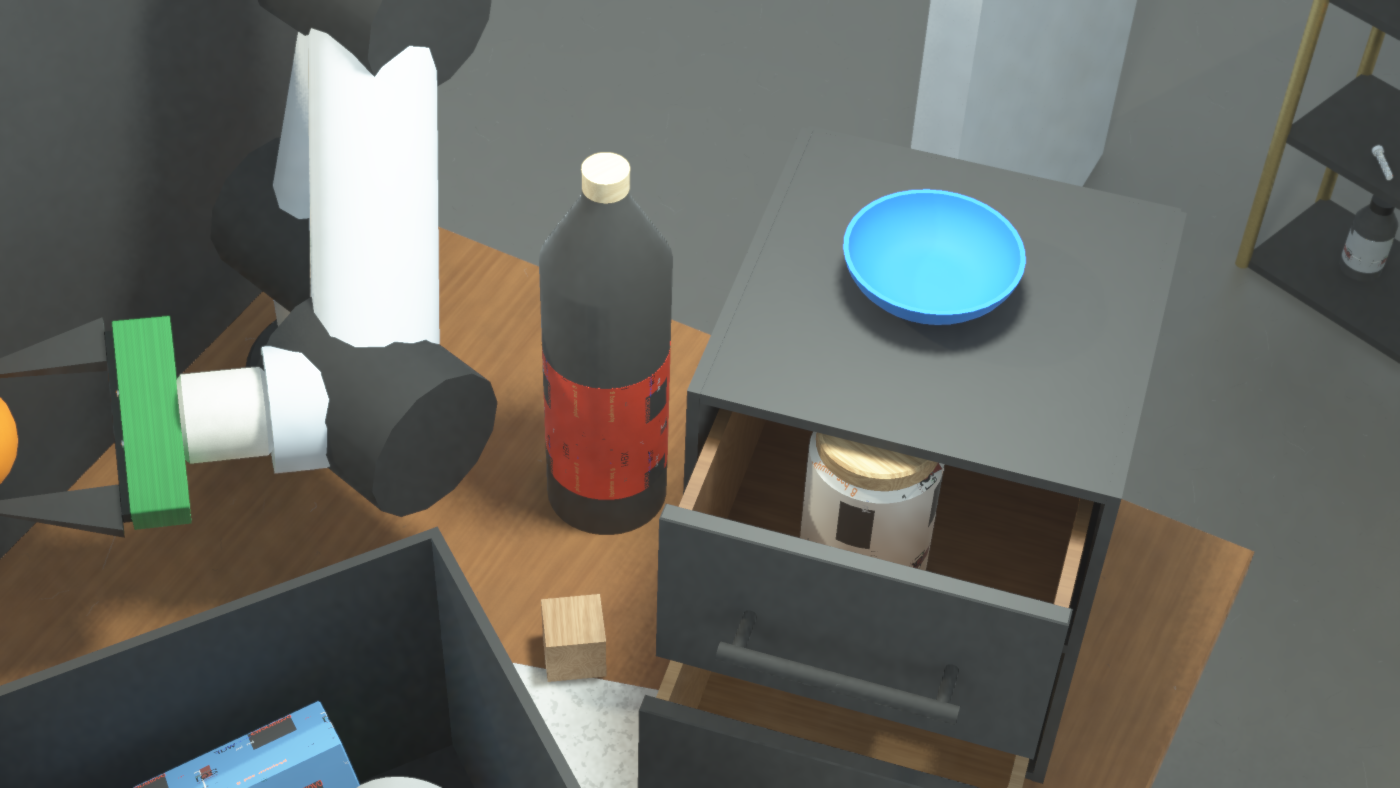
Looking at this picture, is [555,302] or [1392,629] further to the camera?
[1392,629]

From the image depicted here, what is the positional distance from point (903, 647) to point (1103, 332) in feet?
0.768

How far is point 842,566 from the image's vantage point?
1.142 meters

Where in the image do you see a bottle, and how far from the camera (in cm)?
(606, 356), 137.7 cm

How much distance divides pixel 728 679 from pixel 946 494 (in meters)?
0.202

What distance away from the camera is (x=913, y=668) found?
1187 millimetres

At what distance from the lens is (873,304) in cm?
126.6

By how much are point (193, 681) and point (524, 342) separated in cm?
50.3

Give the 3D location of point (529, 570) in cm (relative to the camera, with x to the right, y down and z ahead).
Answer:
(-12.1, 12.6, 148.9)

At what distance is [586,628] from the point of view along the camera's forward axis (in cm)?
140.6

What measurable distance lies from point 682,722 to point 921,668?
15.1 centimetres

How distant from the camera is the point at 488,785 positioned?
4.314 feet

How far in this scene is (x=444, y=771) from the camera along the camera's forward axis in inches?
53.93

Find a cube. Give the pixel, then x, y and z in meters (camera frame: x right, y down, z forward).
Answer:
[573,637], at (-0.085, 0.163, 1.401)

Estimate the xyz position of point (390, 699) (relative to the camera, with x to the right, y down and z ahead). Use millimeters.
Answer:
(-194, 192, 1316)

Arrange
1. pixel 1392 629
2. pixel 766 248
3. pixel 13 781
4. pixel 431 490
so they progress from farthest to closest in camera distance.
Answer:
pixel 1392 629 → pixel 431 490 → pixel 766 248 → pixel 13 781

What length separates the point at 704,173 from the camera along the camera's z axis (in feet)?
9.071

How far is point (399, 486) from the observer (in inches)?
53.16

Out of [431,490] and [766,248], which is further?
[431,490]
